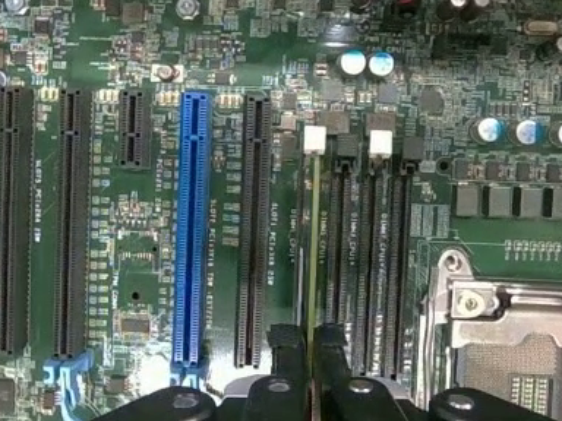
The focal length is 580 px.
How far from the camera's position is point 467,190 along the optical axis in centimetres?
19.1

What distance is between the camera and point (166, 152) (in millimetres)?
194

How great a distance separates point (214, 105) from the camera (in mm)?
193

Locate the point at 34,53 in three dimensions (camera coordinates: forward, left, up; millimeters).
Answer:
(191, 84, 54)

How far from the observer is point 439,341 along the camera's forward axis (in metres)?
0.20

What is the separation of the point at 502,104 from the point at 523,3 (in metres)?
0.04

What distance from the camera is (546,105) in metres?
0.19

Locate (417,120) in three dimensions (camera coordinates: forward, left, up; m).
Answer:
(0.193, -0.046, 0.030)

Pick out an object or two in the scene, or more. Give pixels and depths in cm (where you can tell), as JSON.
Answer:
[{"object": "CPU socket", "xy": [533, 353], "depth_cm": 19.8}, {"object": "white clip", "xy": [315, 136], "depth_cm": 17.5}, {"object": "ram", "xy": [312, 243]}]

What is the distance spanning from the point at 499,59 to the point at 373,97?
0.04 metres

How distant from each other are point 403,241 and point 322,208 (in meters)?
0.03

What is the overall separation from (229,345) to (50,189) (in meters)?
0.08

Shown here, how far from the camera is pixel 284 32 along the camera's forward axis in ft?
0.62

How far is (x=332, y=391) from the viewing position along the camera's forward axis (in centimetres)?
11.4

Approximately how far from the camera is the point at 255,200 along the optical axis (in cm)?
19.3
